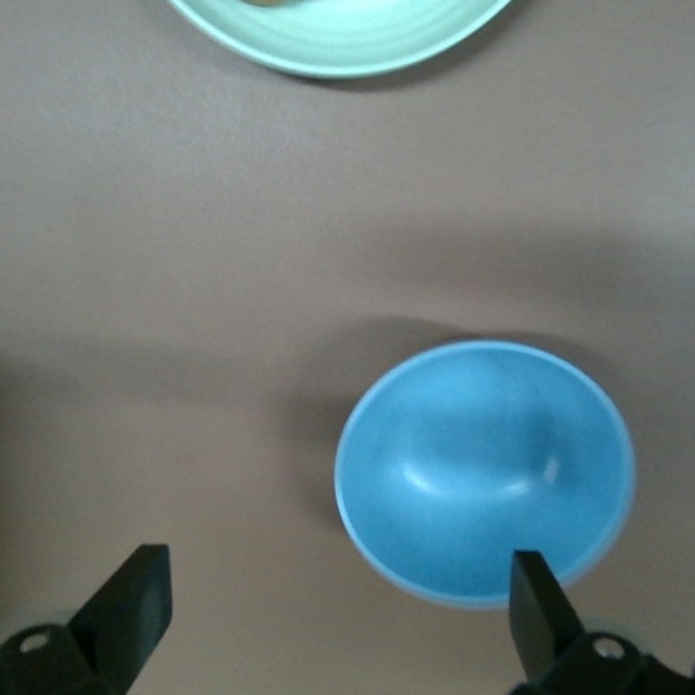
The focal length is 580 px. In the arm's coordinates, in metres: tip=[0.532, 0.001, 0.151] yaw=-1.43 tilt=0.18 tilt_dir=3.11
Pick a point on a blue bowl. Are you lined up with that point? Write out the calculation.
Blue bowl: at (483, 451)
Spot straight below the gripper: (363, 425)
Gap right in the image ≈ 0.062 m
Gap up in the image ≈ -0.026 m
Image right, in the arm's axes = (cos(yaw), sin(yaw)) = (cos(-1.43), sin(-1.43)) = (0.140, -0.990)
Image up, in the arm's axes = (-sin(yaw), cos(yaw)) = (0.990, 0.140)
Move = gap right × image right + gap up × image up = 0.062 × (0.140, -0.990) + (-0.026) × (0.990, 0.140) = (-0.017, -0.065) m
Goal = tip + move = (0.532, 0.001) + (-0.017, -0.065) = (0.515, -0.064) m
Length of the move = √((-0.017)² + (-0.065)²) = 0.067 m
Lined up (within 0.02 m)? 0.067 ≥ 0.02, so no
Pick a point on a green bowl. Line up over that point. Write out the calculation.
Green bowl: at (324, 38)
Spot straight below the gripper: (363, 425)
Gap right in the image ≈ -0.015 m
Gap up in the image ≈ 0.174 m
Image right, in the arm's axes = (cos(yaw), sin(yaw)) = (cos(-1.43), sin(-1.43)) = (0.140, -0.990)
Image up, in the arm's axes = (-sin(yaw), cos(yaw)) = (0.990, 0.140)
Move = gap right × image right + gap up × image up = -0.015 × (0.140, -0.990) + 0.174 × (0.990, 0.140) = (0.170, 0.039) m
Goal = tip + move = (0.532, 0.001) + (0.170, 0.039) = (0.702, 0.040) m
Length of the move = √(0.170² + 0.039²) = 0.174 m
Lined up to begin with (within 0.02 m)? 0.174 ≥ 0.02, so no
